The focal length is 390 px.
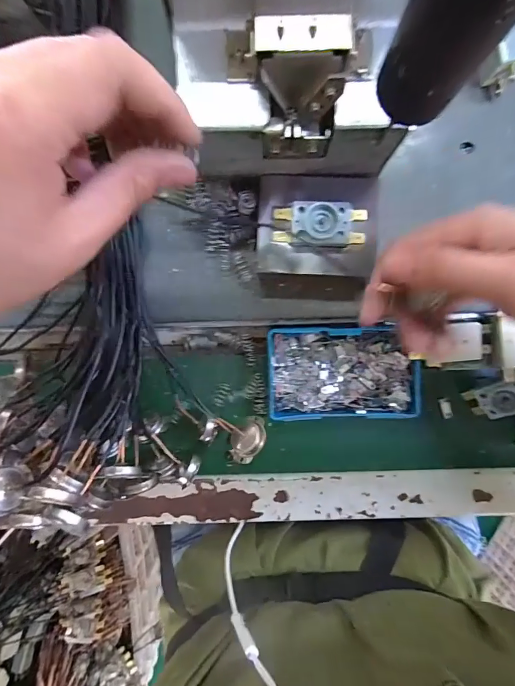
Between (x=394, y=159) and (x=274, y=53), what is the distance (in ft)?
0.447

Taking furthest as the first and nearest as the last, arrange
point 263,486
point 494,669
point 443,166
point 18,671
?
point 18,671, point 263,486, point 443,166, point 494,669

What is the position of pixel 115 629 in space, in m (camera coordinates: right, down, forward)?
(-0.241, 0.489, 0.668)

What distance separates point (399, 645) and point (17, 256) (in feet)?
0.994

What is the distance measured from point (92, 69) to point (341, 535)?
13.77 inches

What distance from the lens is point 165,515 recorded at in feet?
1.081

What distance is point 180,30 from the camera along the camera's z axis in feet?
0.683

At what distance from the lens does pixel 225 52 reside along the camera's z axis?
206 mm

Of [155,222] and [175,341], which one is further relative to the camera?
[175,341]

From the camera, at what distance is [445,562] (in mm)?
348

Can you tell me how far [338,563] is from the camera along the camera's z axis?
0.322 metres

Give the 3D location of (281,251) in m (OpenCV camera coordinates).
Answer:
(0.016, -0.062, 0.266)

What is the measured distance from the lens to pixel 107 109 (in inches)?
5.10

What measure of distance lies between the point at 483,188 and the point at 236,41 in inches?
7.74

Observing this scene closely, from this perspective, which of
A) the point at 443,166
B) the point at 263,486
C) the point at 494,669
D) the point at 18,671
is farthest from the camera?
the point at 18,671

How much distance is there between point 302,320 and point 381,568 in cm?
22.1

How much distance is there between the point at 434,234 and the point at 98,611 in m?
0.724

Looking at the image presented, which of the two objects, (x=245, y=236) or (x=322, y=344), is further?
(x=322, y=344)

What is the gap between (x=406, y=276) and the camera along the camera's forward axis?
0.196 meters

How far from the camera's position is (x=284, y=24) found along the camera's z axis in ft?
0.590

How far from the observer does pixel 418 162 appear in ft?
0.944

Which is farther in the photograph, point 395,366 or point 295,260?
point 395,366

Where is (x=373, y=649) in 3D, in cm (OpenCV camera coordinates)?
(7.4, 19.4, 24.6)
